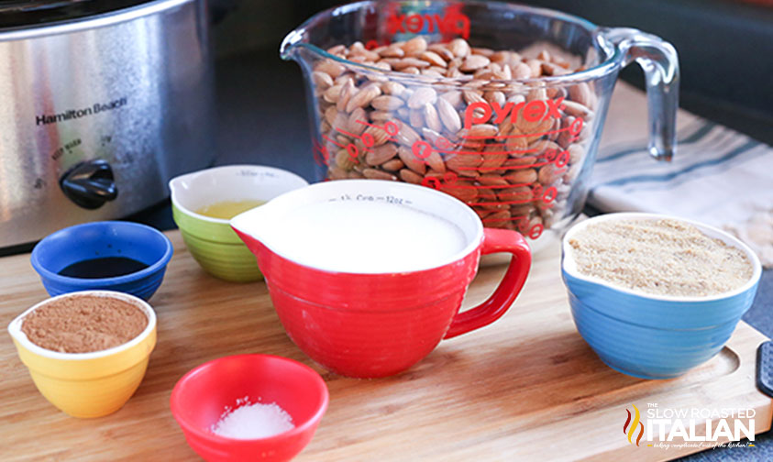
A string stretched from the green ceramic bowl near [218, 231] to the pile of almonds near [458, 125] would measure 14.8 centimeters.
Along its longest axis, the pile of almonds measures 15.8 centimeters.
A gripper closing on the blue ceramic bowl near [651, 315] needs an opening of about 8.4 centimeters.
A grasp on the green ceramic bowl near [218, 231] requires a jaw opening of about 7.7 centimeters.
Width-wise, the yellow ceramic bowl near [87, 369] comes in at 5.9 centimeters.
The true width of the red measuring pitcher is 13.4 centimeters.
